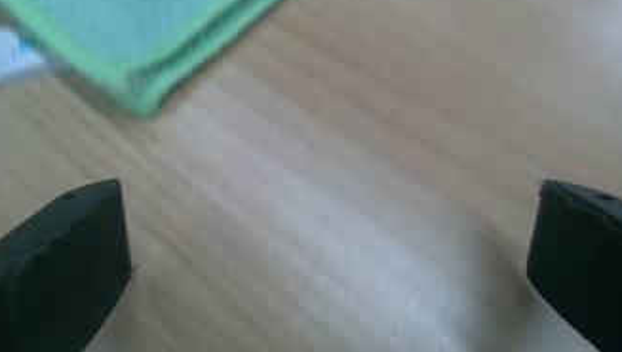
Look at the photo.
I need the actual distance from the point at (82, 16) to the point at (402, 227), not the on-screen one. No need to be exact. About 12 centimetres.
Less than 5 centimetres between the lens and the point at (605, 311)? No.
How far is the point at (82, 16) from where the picture was taken? No need to be exact. About 13 centimetres.
In three-dimensional space, how far apart are the point at (56, 44) and the point at (242, 191)? No need to be exact. About 7 centimetres.
Give the depth of the point at (42, 33) relative to the camera. No need to be exact. About 12 centimetres.
distance the point at (605, 311) and the point at (299, 246)
No need to be exact. About 6 centimetres.
The point at (402, 227): less than 14 centimetres from camera? Yes.
What's the camera's distance to the point at (56, 44)? No need to be exact. About 12 centimetres.
